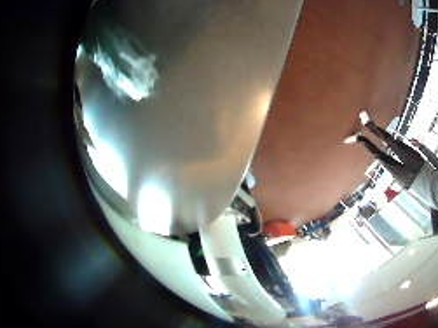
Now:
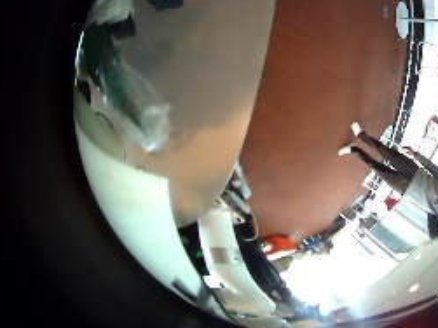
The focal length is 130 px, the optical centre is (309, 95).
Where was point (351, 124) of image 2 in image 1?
[359, 113]
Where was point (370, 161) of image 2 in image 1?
[376, 151]
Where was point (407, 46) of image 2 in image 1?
[420, 36]
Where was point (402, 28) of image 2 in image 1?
[416, 17]
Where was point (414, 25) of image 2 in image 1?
[428, 15]
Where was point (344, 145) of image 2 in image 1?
[351, 134]
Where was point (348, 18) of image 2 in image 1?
[363, 0]
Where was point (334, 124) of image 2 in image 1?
[342, 111]
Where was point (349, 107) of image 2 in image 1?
[359, 94]
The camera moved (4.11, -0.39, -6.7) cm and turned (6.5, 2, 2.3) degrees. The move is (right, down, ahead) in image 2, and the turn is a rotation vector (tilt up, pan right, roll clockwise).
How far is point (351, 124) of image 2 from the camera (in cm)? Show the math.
Same point in image 1: (359, 113)
Lens distortion: small
Corrected for the turn = (359, 113) rotated by (-6.5, -2, -2.3) degrees = (356, 126)
Parallax in x = 356 - 351 = 5 px, too small to triangulate
Estimated depth ≈ 169.0 cm
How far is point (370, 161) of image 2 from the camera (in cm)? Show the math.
Same point in image 1: (376, 151)
Lens distortion: too large to triangulate
Estimated depth ≈ 142.3 cm
